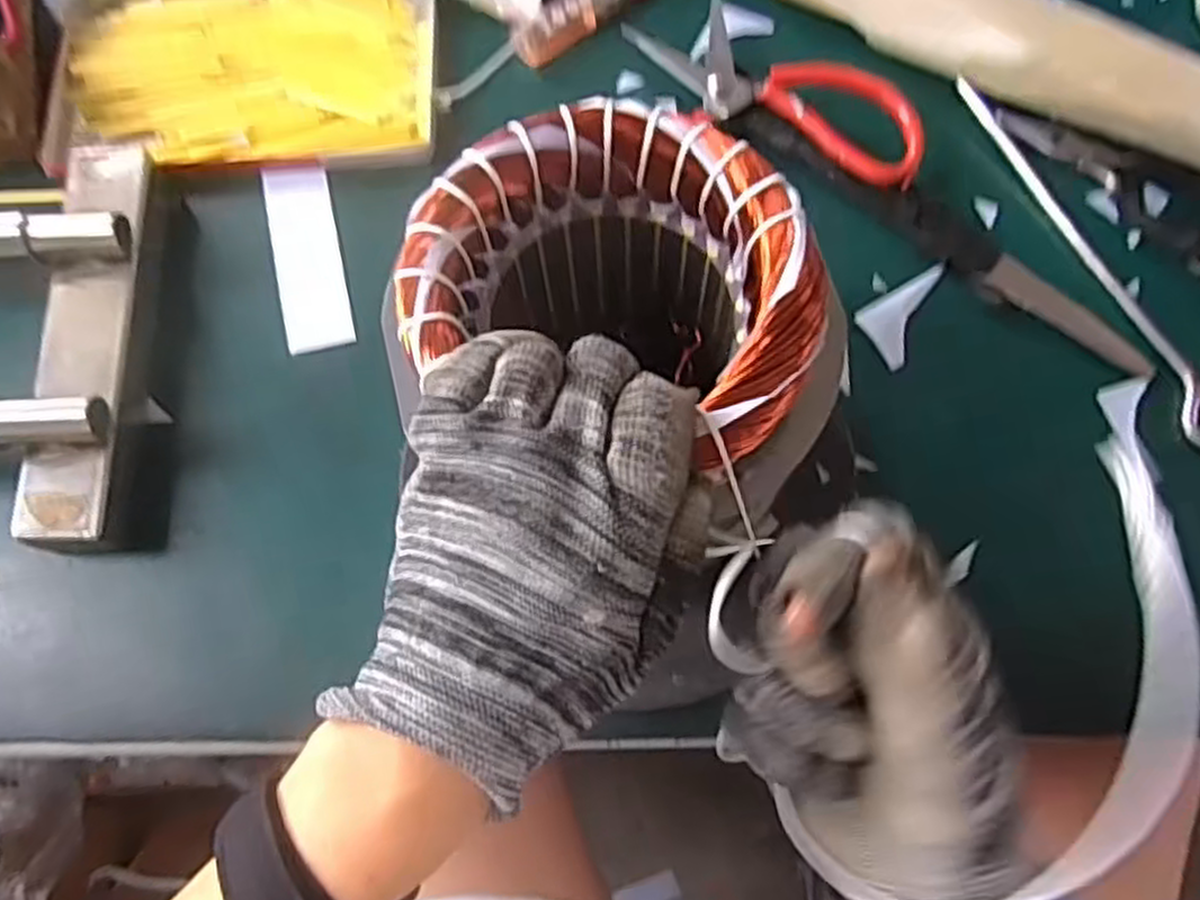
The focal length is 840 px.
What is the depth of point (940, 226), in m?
0.407
